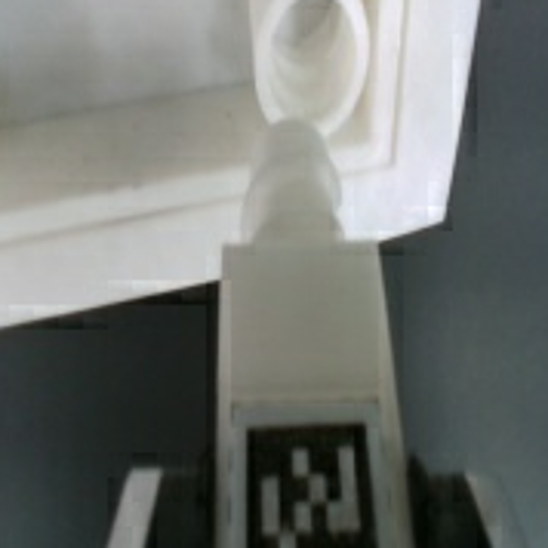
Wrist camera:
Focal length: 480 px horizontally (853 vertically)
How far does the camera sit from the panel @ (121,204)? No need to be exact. about 6 in
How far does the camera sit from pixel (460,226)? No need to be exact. about 9 in
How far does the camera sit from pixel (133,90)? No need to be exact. about 7 in
